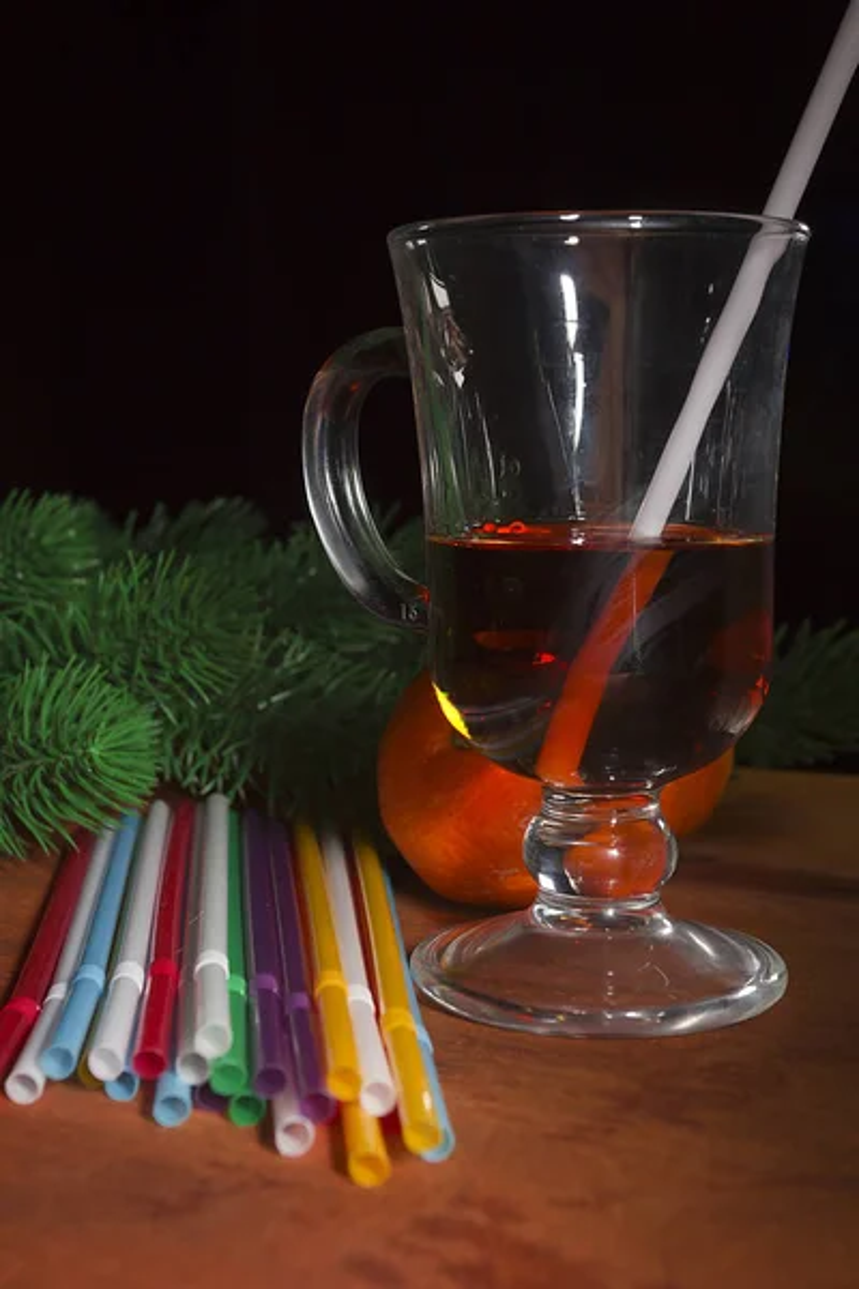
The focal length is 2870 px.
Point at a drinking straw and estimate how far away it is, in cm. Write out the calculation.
Location: (396, 1010)
Opposite edges: (361, 836), (426, 1152)
Span in the image = sqrt((426 - 361)**2 + (1152 - 836)**2) = 323 px
True span ~ 5.6 cm
Distance = focal length * true span / span in the image = 2870 * 5.6 / 323 = 49.8 cm
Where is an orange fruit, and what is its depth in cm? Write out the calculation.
Location: (482, 806)
Opposite edges: (379, 793), (701, 823)
Span in the image = sqrt((701 - 379)**2 + (823 - 793)**2) = 323 px
True span ~ 6.6 cm
Distance = focal length * true span / span in the image = 2870 * 6.6 / 323 = 58.6 cm
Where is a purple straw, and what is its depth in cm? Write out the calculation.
Location: (297, 987)
Opposite edges: (275, 823), (316, 1122)
Span in the image = sqrt((316 - 275)**2 + (1122 - 823)**2) = 302 px
True span ~ 5.3 cm
Distance = focal length * true span / span in the image = 2870 * 5.3 / 302 = 50.4 cm
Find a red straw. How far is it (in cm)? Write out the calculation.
Location: (166, 952)
Opposite edges: (149, 1077), (185, 802)
Span in the image = sqrt((185 - 149)**2 + (1077 - 802)**2) = 277 px
True span ~ 5.1 cm
Distance = focal length * true span / span in the image = 2870 * 5.1 / 277 = 52.8 cm
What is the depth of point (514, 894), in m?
0.59
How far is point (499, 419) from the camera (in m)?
0.54
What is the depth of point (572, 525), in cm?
53.5
